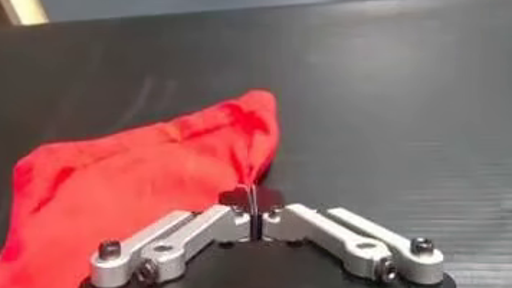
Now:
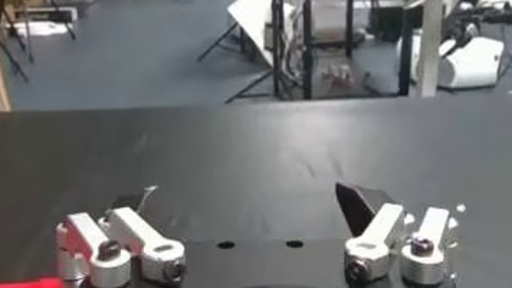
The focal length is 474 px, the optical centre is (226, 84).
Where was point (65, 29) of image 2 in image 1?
out of view
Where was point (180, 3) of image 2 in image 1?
out of view
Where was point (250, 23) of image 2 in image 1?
out of view
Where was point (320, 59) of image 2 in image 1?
out of view
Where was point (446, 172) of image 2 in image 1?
out of view
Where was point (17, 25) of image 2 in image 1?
out of view
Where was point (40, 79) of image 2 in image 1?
out of view
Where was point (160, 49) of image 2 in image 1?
out of view
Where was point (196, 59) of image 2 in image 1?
out of view
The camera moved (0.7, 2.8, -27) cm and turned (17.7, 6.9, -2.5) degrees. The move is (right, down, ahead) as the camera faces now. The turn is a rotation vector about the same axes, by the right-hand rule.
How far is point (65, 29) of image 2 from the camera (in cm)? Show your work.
Match in image 1: out of view, so can't triangulate
Estimated depth ≈ 467.9 cm
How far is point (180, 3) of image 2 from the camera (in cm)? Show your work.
Match in image 1: out of view, so can't triangulate
Estimated depth ≈ 562.9 cm
